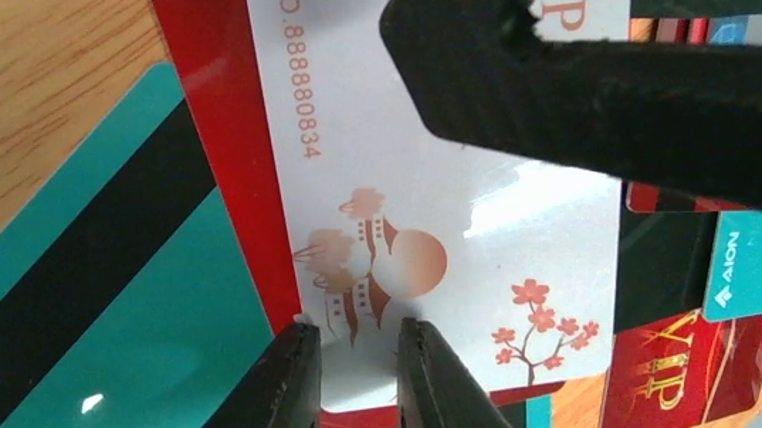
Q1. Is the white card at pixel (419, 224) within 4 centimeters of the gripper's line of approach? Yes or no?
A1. yes

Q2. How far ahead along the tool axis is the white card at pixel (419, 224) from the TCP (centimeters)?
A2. 0.7 centimeters

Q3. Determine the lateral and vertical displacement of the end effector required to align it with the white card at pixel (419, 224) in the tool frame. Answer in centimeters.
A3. right: 1.0 centimeters; up: 2.2 centimeters

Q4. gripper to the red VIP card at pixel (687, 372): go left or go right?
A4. right

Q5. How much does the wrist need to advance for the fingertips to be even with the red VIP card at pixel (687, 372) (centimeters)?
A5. 3.0 centimeters

